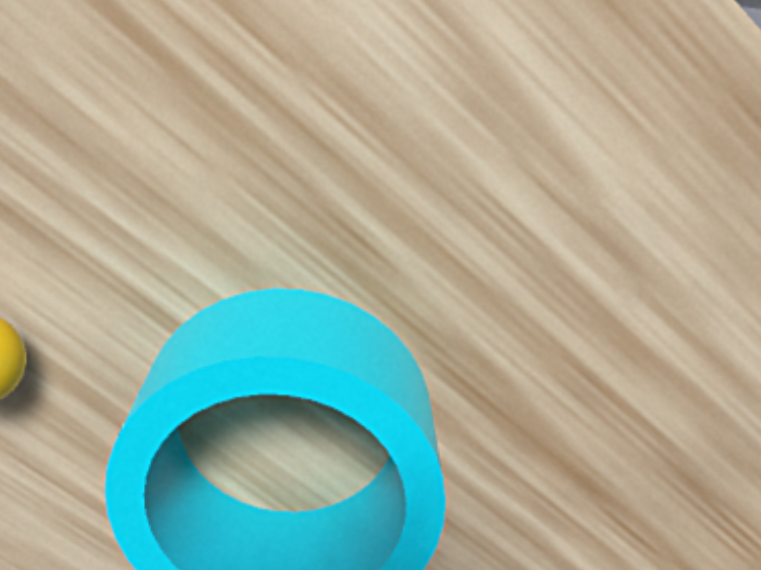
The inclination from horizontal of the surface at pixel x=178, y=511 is 90 degrees.
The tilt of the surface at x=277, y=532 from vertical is 0 degrees.
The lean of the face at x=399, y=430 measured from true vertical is 90 degrees.
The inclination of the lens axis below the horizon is 68 degrees.
